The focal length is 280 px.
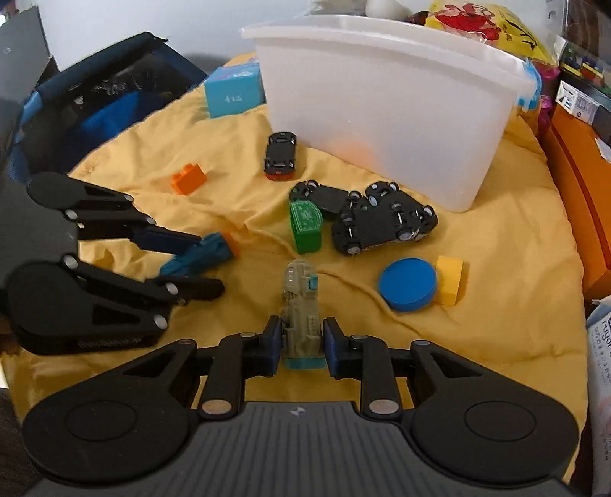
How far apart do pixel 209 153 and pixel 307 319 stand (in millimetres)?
234

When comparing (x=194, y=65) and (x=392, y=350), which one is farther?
(x=194, y=65)

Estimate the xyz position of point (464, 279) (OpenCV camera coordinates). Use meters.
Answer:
(0.112, 0.015, 0.172)

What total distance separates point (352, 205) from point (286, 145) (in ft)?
0.324

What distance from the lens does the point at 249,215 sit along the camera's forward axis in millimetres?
224

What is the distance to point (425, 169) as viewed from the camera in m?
0.212

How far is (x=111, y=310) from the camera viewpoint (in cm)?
10.6

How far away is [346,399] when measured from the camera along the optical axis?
0.136 metres

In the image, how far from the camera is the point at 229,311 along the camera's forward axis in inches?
6.88

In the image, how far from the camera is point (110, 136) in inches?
20.01

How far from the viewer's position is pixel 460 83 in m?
0.139

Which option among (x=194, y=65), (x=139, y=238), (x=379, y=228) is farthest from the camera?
(x=194, y=65)

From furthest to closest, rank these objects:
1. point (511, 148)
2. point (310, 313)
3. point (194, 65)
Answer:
point (194, 65), point (511, 148), point (310, 313)

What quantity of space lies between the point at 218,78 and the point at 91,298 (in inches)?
13.43

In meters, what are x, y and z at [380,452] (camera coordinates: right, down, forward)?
(0.015, 0.037, 0.043)

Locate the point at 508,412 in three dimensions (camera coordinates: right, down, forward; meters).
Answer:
(0.048, 0.036, 0.046)

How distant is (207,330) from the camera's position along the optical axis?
0.167 metres

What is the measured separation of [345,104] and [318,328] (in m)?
0.187

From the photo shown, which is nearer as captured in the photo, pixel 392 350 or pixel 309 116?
pixel 392 350

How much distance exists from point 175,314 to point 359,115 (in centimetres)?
20.9

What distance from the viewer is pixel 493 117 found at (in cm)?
14.2

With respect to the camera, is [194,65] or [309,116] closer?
[309,116]

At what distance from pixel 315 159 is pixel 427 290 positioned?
0.541 feet
